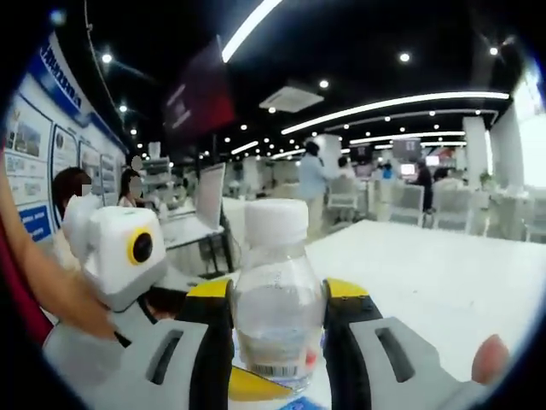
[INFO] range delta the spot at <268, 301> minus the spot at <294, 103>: -3116 millimetres.
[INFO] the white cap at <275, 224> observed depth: 78 millimetres.
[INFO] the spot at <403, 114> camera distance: 3663 millimetres.
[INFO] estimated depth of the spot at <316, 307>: 79 millimetres.
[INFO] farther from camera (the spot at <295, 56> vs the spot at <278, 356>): The spot at <295, 56>.
